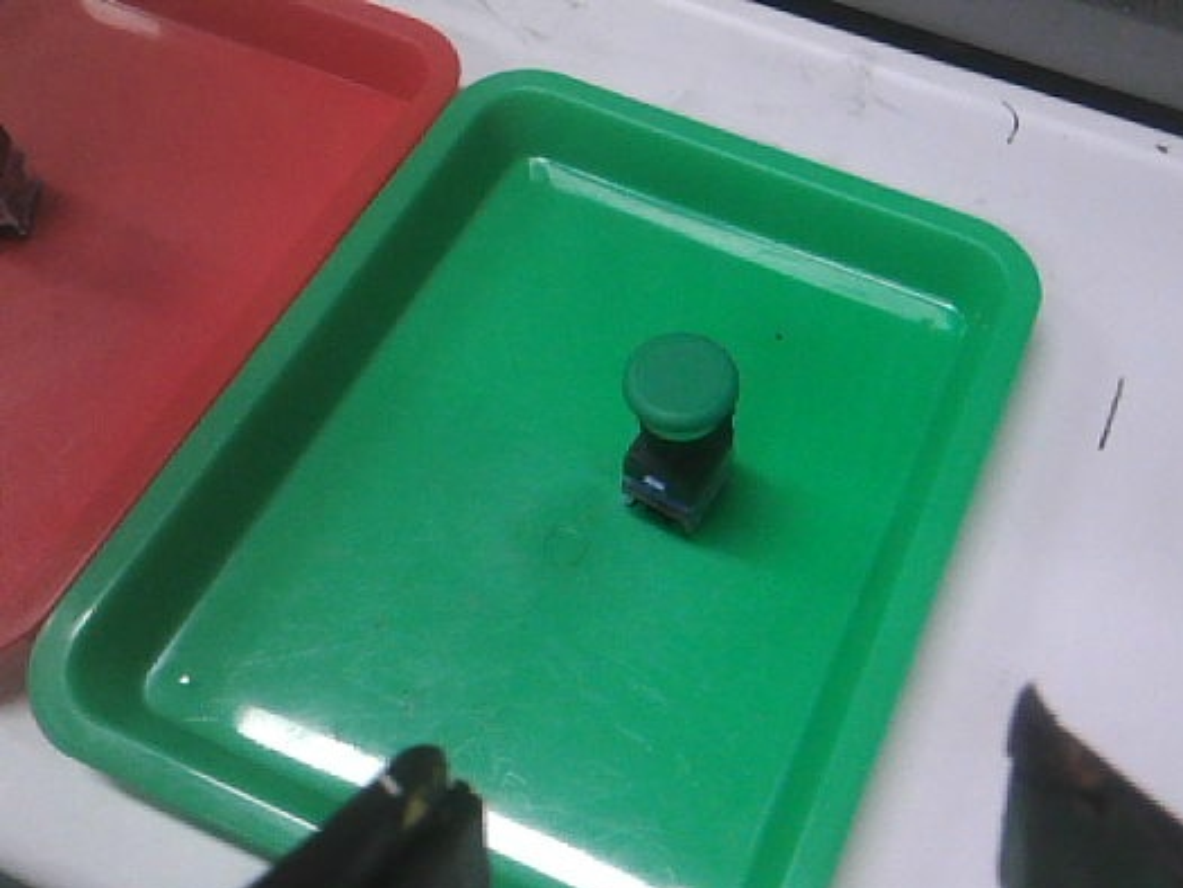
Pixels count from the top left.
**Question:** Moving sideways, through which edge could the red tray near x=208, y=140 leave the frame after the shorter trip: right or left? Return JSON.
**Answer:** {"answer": "left"}

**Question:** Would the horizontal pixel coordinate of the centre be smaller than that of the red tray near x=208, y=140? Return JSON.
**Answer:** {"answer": "no"}

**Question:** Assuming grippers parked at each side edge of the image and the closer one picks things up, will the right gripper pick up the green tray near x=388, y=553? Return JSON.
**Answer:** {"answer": "no"}

